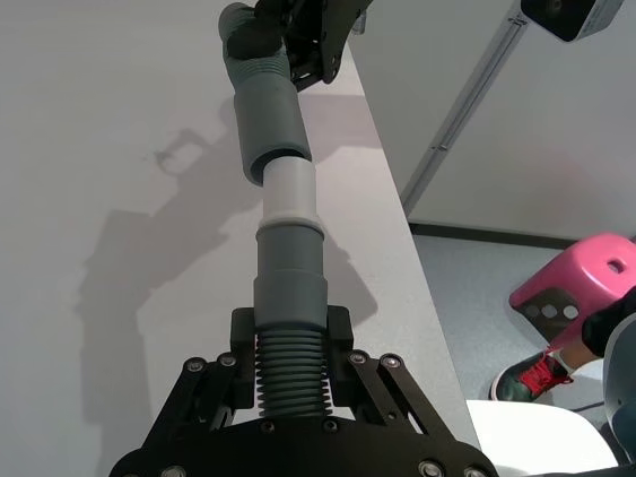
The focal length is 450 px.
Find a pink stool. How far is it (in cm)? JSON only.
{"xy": [592, 274], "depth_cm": 131.4}
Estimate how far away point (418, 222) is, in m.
1.567
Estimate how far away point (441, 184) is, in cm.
142.3
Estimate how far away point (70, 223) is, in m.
0.282
